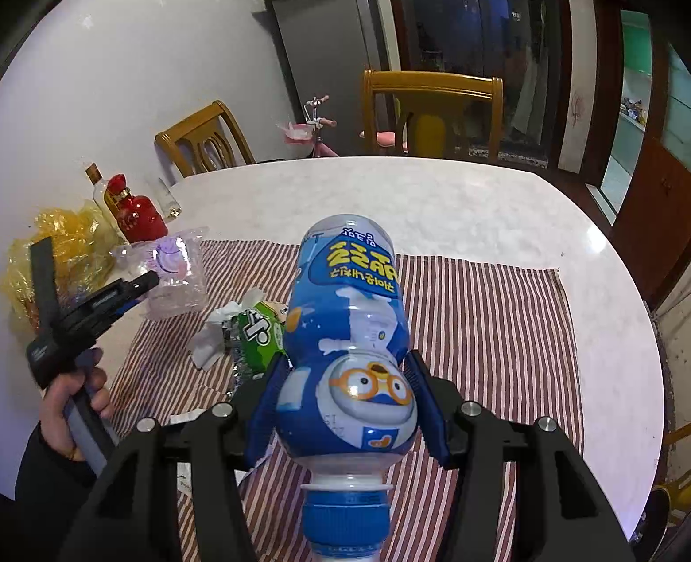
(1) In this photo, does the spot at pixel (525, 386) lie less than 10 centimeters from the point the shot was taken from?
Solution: no
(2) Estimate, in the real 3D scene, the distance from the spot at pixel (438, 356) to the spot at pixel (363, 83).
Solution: In the real scene, the spot at pixel (438, 356) and the spot at pixel (363, 83) are separated by 75.7 centimeters, point to point.
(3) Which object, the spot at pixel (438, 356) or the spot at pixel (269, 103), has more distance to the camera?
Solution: Looking at the spot at pixel (438, 356) and the spot at pixel (269, 103), the one further back is the spot at pixel (269, 103).
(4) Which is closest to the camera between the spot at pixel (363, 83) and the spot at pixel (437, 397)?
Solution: Of the spot at pixel (363, 83) and the spot at pixel (437, 397), the camera is closer to the spot at pixel (437, 397).
